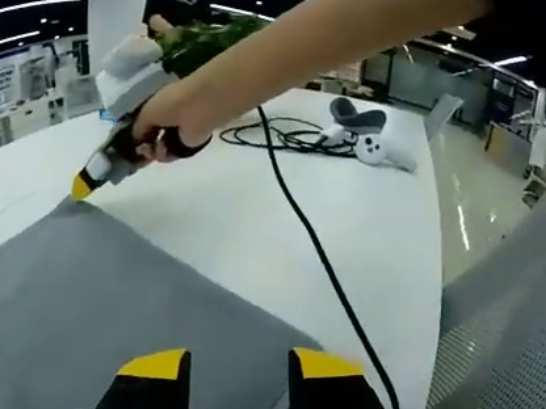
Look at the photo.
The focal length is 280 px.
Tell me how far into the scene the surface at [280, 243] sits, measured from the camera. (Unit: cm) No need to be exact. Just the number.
29
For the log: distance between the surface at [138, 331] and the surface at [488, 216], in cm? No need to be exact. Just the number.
313
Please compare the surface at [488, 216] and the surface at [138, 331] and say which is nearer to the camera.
surface at [138, 331]
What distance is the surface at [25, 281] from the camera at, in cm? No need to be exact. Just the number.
19
